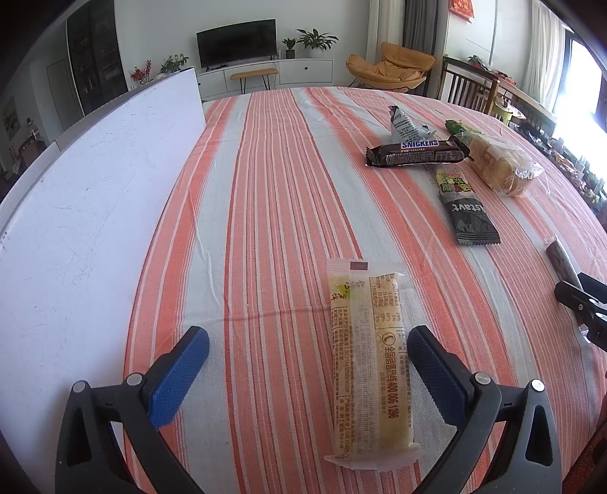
* **closer one (the spot at pixel (273, 114), the spot at pixel (252, 279)):** The spot at pixel (252, 279).
* **larger camera distance the spot at pixel (464, 259) or the spot at pixel (316, 147):** The spot at pixel (316, 147).
* **depth to the spot at pixel (183, 181):** 0.196 meters.
* **the spot at pixel (332, 281) depth from viewpoint:** 0.123 meters.
* **measured depth of the spot at pixel (259, 192):** 0.178 meters.
* **straight-line distance the spot at pixel (464, 259) to the spot at pixel (273, 114):** 0.312 meters.
